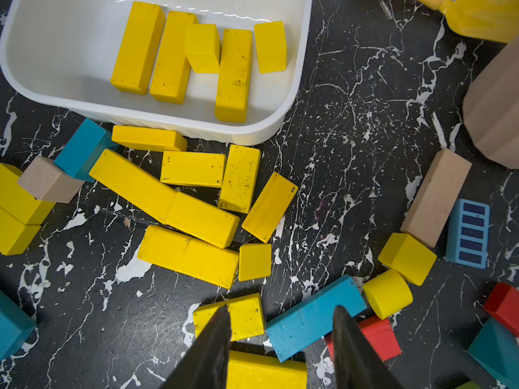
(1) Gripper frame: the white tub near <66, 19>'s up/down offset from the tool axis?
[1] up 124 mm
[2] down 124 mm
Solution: 1
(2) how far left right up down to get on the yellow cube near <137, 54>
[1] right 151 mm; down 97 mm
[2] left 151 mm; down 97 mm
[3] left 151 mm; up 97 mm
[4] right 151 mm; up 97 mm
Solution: 3
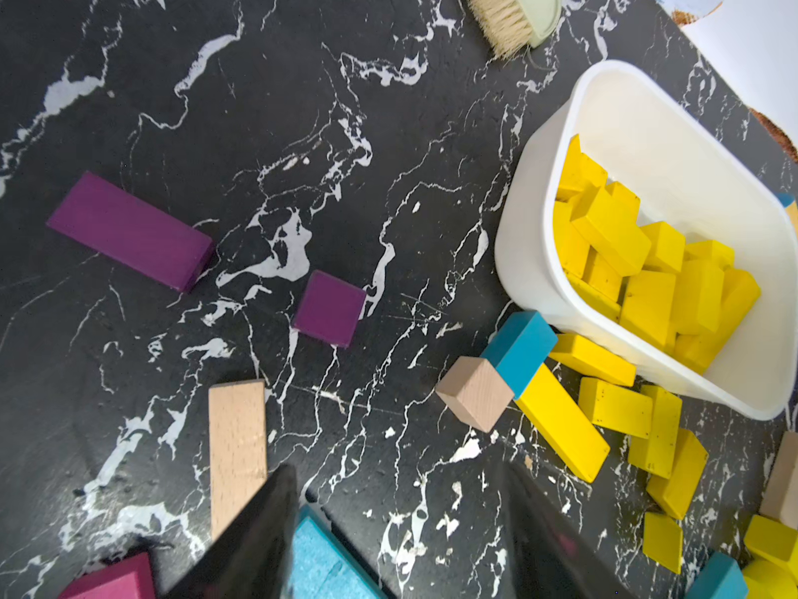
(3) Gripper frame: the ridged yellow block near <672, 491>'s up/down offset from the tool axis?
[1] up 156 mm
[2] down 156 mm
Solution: 2
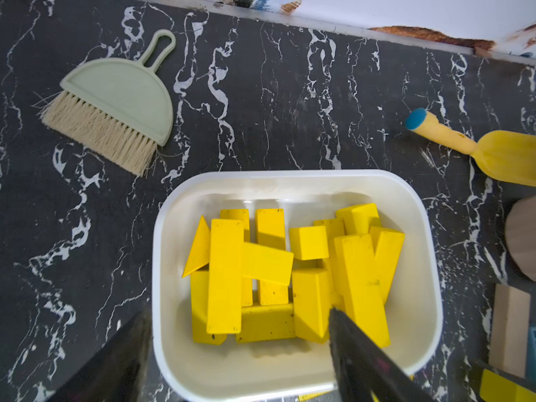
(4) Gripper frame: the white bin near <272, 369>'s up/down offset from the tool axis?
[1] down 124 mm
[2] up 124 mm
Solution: 1
